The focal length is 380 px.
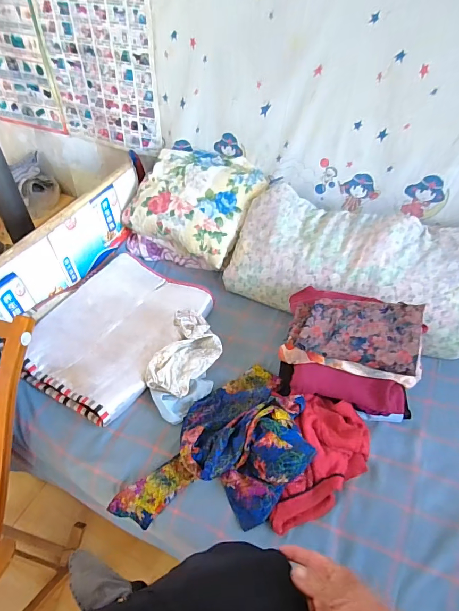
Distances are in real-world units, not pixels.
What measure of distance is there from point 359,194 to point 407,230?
8.48 inches

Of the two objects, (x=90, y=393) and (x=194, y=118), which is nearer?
(x=90, y=393)

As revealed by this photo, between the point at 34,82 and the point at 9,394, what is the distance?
131.3cm

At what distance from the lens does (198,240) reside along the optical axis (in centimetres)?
121.8

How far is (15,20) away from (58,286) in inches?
38.14

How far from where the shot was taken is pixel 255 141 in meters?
1.297

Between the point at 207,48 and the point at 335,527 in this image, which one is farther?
the point at 207,48

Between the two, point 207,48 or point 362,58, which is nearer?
point 362,58

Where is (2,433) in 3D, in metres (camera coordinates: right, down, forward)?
(-0.469, 0.264, 0.711)

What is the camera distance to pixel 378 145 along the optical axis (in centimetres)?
117.4

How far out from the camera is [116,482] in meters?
0.796

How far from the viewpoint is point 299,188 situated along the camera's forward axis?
53.04 inches

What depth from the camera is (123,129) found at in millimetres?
1456

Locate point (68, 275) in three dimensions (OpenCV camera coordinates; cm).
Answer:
(-49.9, -8.7, 114.9)

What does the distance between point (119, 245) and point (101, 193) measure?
0.591ft

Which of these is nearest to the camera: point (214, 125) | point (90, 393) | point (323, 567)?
point (323, 567)

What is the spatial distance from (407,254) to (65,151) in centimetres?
139.4

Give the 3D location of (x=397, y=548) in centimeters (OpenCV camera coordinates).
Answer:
(31.9, 46.8, 70.8)

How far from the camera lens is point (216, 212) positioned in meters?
1.234

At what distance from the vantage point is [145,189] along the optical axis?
4.273 feet

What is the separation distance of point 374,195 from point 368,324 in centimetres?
51.1

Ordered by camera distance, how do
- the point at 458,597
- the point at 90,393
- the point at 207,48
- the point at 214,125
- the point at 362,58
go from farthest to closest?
1. the point at 214,125
2. the point at 207,48
3. the point at 362,58
4. the point at 90,393
5. the point at 458,597

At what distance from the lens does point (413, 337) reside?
2.939 feet
